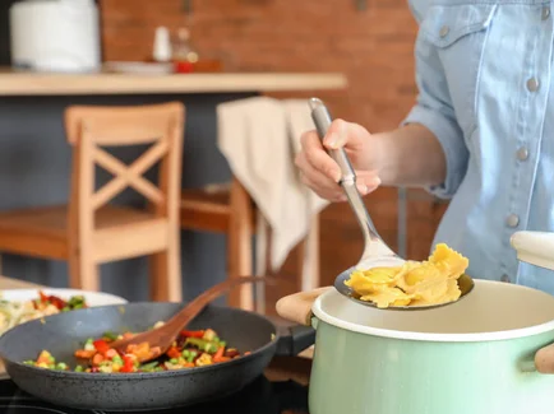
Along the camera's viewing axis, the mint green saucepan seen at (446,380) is 4 feet out.
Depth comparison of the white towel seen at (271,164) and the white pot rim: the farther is the white towel.
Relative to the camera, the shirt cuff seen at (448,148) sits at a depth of 5 feet.
